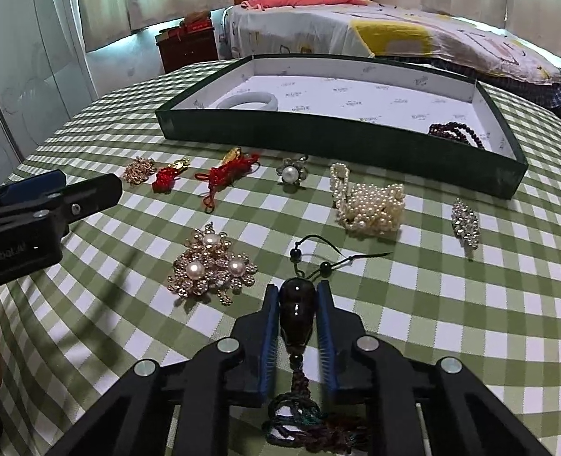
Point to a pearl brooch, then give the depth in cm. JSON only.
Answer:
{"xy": [212, 269], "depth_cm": 13.6}

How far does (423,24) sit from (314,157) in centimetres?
76.3

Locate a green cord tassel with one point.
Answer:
[304,428]

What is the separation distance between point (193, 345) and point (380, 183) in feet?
0.50

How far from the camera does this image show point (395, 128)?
0.531ft

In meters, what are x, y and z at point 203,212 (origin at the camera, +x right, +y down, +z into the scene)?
(-0.051, -0.011, 0.179)

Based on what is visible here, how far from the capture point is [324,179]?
0.19 metres

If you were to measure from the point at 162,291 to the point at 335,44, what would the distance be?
0.60 m

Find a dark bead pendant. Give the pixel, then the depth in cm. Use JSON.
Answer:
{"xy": [296, 312], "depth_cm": 10.9}

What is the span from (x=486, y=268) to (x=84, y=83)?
280.3 cm

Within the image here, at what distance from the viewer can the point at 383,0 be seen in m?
1.81

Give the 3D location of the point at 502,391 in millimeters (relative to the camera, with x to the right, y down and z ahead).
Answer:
(101, 77, 78)

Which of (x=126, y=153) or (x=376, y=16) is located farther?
(x=376, y=16)

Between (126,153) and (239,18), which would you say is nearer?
(126,153)

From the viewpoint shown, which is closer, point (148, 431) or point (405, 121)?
point (148, 431)

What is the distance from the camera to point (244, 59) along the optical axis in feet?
1.13

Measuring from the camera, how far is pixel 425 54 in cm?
49.4

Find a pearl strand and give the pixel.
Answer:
[371, 207]

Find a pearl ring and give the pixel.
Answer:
(290,174)

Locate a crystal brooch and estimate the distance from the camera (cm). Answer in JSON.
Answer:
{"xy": [466, 225], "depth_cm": 13.8}

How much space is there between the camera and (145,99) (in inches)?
15.65

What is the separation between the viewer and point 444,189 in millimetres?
170

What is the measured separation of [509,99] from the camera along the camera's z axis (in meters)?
0.35
